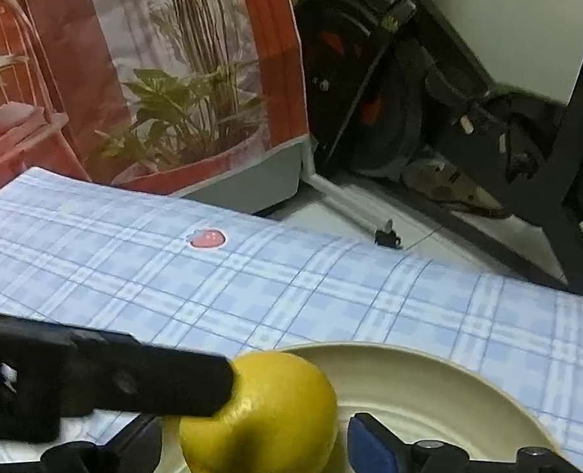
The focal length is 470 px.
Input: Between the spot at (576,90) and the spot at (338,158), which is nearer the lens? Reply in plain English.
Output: Between the spot at (338,158) and the spot at (576,90), the one that comes first in depth is the spot at (576,90).
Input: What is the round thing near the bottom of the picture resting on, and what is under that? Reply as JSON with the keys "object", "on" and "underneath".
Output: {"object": "yellow round fruit-like item", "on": "cream-coloured plate", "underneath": "blue and white checked cloth"}
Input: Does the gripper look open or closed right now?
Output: Open, at least partly
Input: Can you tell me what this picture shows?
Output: A close-up view past dark gripper parts shows a yellow, fruit-like round object on a cream plate, set on a blue and white checked tablecloth with a leafy plant and dark equipment in the background.
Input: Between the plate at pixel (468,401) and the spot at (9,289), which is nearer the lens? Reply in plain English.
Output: Of the plate at pixel (468,401) and the spot at (9,289), the one nearer the lens is the plate at pixel (468,401).
